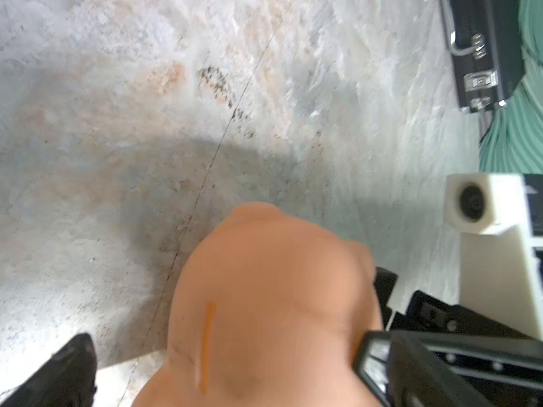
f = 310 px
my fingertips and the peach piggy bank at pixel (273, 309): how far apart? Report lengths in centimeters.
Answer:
3.0cm
